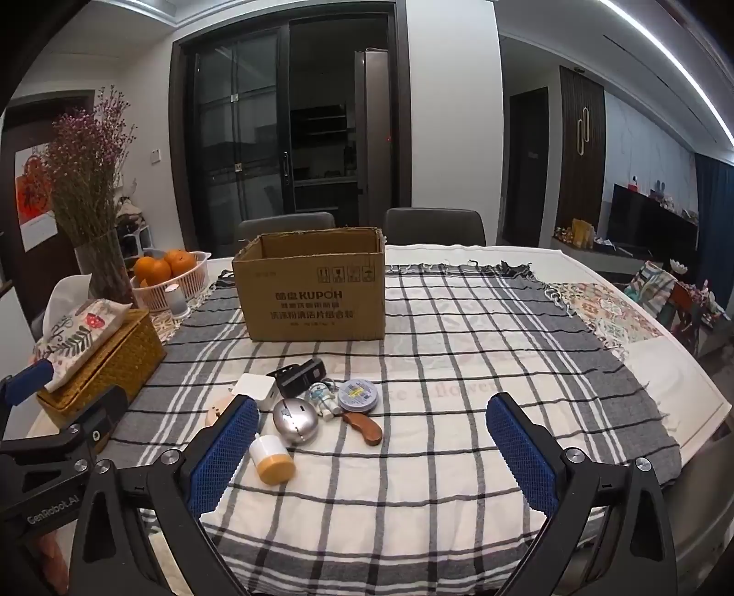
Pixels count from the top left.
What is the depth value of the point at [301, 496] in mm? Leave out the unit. 235
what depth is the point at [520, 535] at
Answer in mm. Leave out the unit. 178
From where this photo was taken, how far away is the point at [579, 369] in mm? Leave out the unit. 366
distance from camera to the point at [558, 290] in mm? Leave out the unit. 609
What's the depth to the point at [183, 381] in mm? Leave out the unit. 369
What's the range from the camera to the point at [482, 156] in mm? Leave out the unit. 1425
